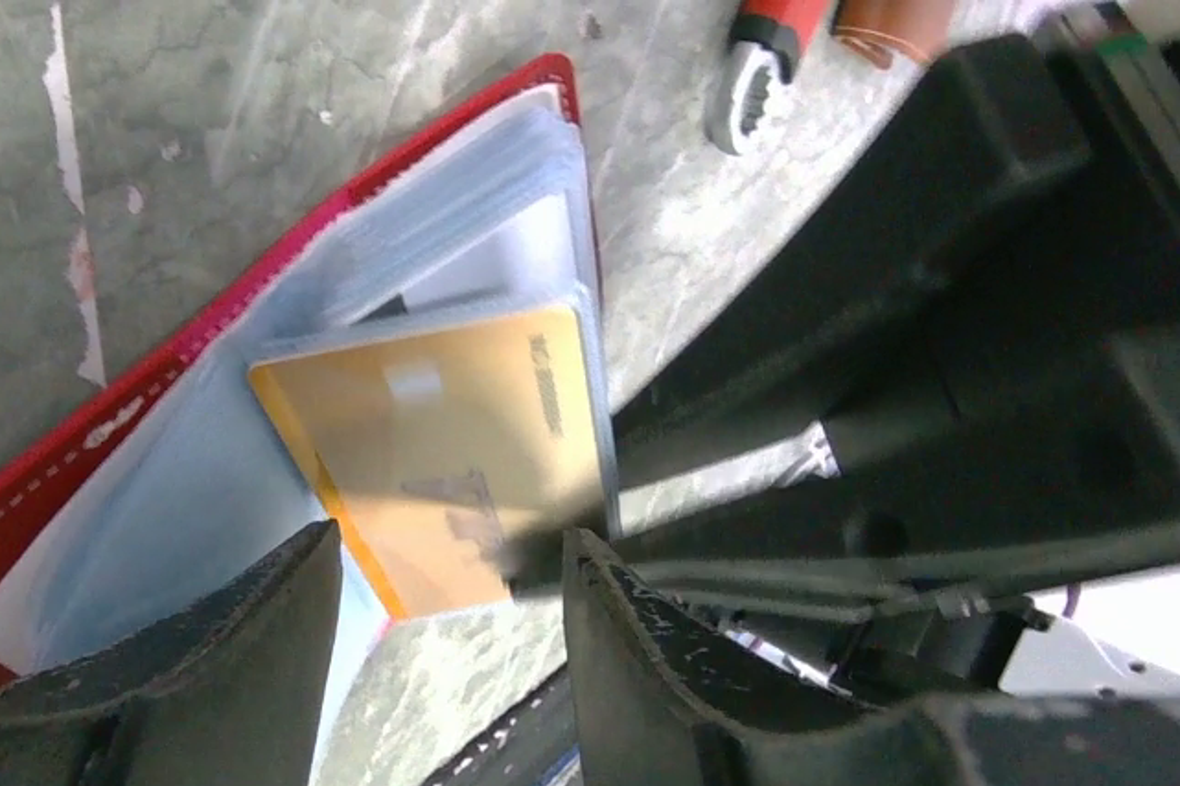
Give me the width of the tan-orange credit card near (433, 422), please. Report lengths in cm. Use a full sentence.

From the image, the width of the tan-orange credit card near (433, 422) is estimated at 5 cm.

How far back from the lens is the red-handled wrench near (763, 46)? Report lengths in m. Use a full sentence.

The distance between the lens and the red-handled wrench near (763, 46) is 0.22 m.

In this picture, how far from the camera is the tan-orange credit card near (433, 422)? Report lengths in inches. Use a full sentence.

From the lens, the tan-orange credit card near (433, 422) is about 5 in away.

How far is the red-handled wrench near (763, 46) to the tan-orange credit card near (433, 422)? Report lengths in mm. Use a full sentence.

The straight-line distance between the red-handled wrench near (763, 46) and the tan-orange credit card near (433, 422) is 162 mm.

